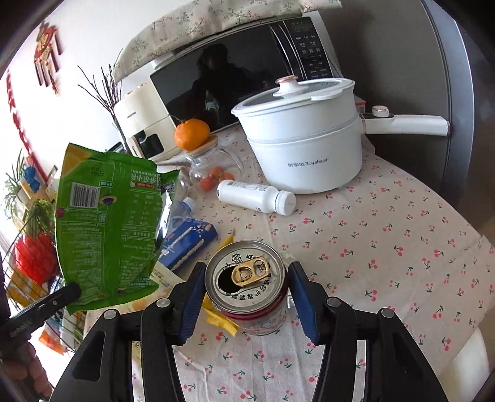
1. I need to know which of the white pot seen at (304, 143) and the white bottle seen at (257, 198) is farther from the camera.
The white bottle
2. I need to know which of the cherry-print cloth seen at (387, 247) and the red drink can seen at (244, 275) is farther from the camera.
The cherry-print cloth
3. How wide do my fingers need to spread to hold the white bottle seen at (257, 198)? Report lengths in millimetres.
47 millimetres
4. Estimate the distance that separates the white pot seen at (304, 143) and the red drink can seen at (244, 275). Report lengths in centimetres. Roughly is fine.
22 centimetres
